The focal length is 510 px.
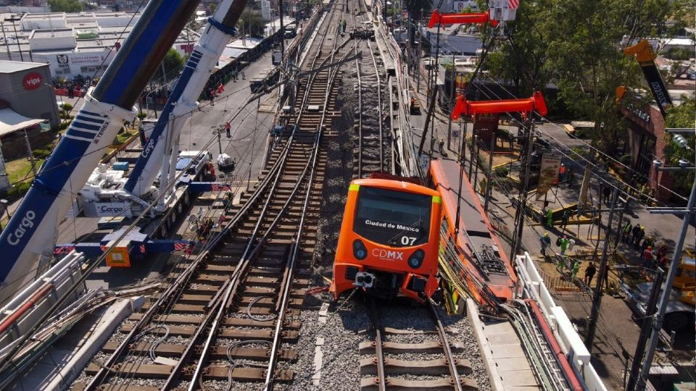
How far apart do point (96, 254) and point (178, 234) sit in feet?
11.7

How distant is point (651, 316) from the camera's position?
29.3 feet

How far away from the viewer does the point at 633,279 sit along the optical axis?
1836 centimetres

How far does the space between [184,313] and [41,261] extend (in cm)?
535

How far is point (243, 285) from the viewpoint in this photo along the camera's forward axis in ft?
39.7

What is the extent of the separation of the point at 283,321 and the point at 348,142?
492 inches

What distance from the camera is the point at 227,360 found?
9.23 metres

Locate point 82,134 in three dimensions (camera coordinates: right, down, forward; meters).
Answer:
(-6.76, -1.56, 13.09)

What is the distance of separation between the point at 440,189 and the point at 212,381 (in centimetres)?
1152

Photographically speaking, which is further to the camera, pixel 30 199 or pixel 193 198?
pixel 193 198

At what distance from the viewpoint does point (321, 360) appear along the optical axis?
908 cm

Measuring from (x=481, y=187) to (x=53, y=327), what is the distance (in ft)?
64.6

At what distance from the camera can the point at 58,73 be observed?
155ft

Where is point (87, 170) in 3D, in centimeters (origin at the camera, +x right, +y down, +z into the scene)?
(-680, -65, 1342)

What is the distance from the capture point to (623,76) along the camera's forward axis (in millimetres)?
21422

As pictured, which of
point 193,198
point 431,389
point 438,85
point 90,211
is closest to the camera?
point 431,389

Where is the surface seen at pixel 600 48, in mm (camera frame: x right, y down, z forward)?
(10343, -6010, 21062)

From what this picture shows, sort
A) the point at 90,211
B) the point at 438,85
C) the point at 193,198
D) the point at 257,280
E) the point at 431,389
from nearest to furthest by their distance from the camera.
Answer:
the point at 431,389, the point at 257,280, the point at 90,211, the point at 193,198, the point at 438,85

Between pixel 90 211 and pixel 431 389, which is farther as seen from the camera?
pixel 90 211

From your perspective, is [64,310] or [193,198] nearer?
[64,310]

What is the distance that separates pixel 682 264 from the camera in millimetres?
16391

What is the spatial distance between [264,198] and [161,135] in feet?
13.8

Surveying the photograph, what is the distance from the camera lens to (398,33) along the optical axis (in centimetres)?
6059
